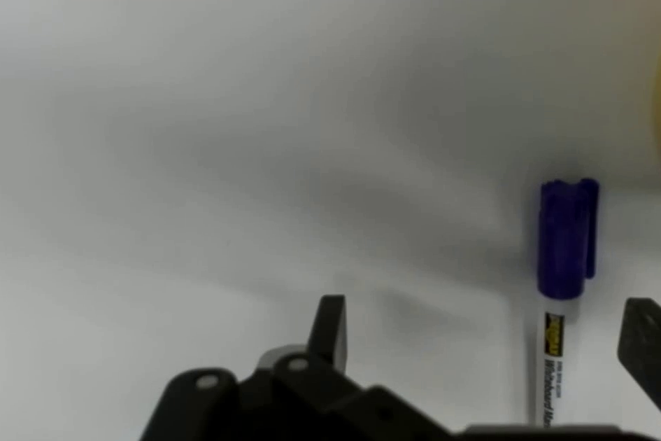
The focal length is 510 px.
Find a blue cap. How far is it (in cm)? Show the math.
Position in the image: (569, 200)
Endpoints: (564, 299), (569, 184)
Span in pixels = sqrt((569 - 564)**2 + (299 - 184)**2) = 115 px
Actual span ~ 3.8 cm
Depth = focal length * actual span / span in pixels = 510 * 3.8 / 115 = 16.9 cm
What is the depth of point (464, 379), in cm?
21.3
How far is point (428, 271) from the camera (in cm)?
18.4
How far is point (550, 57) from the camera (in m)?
0.145
